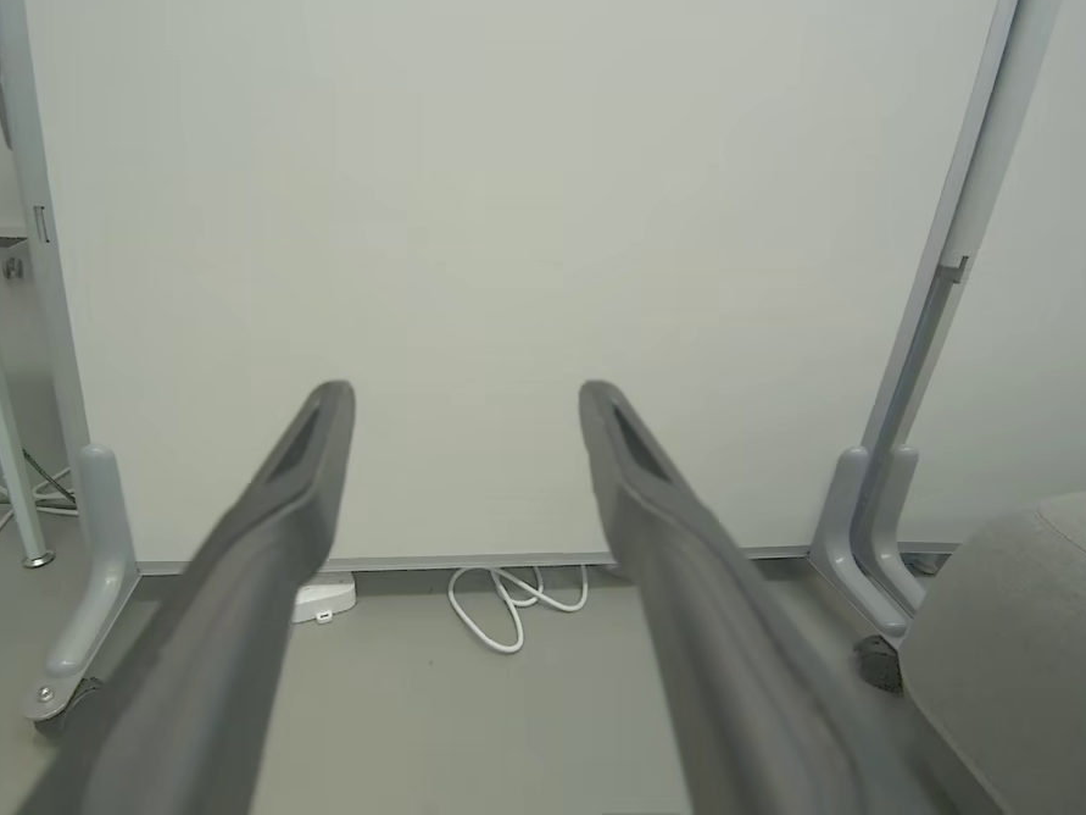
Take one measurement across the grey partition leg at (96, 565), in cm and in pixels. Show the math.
Real size ≈ 24.3 cm
Edges: (66, 705), (117, 471)
Size in pixels = sqrt((117 - 66)^2 + (705 - 471)^2) = 239 px
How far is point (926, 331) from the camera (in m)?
0.745
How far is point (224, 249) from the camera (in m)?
0.612
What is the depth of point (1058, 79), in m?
0.638
